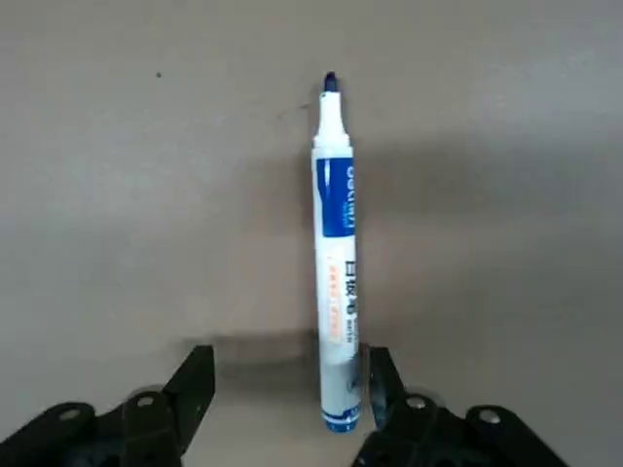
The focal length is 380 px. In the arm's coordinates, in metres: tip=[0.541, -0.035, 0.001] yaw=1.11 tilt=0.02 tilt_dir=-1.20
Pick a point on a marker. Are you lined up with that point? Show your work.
Marker: pixel (336, 252)
Where the gripper would land: (293, 361)
Error right in the image ≈ 0.018 m
Error up in the image ≈ 0.048 m
Image right, in the arm's axes = (cos(yaw), sin(yaw)) = (cos(1.11), sin(1.11)) = (0.445, 0.896)
Image up, in the arm's axes = (-sin(yaw), cos(yaw)) = (-0.896, 0.445)
Move = error right × image right + error up × image up = 0.018 × (0.445, 0.896) + 0.048 × (-0.896, 0.445) = (-0.035, 0.037) m
New position = tip + move = (0.541, -0.035) + (-0.035, 0.037) = (0.506, 0.002) m
Distance to move = √((-0.035)² + 0.037²) = 0.051 m
Lined up (within 0.02 m)? 0.051 ≥ 0.02, so no
